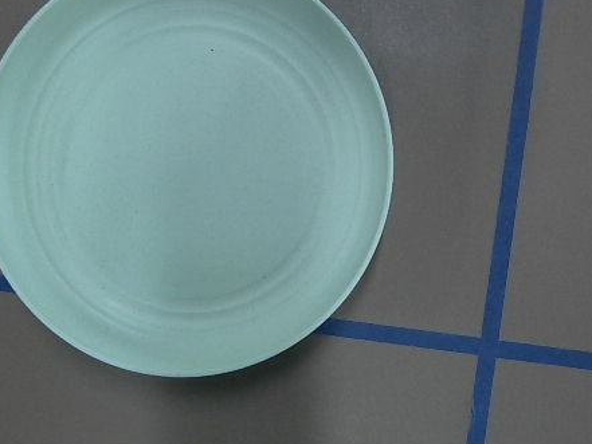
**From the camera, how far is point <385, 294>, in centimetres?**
35.6 cm

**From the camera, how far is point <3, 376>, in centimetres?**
37.6 cm

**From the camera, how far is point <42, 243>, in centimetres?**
35.9 cm

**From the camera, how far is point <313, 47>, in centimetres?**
34.8 cm

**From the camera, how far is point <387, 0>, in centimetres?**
35.8 cm

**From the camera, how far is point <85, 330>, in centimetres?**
34.8 cm

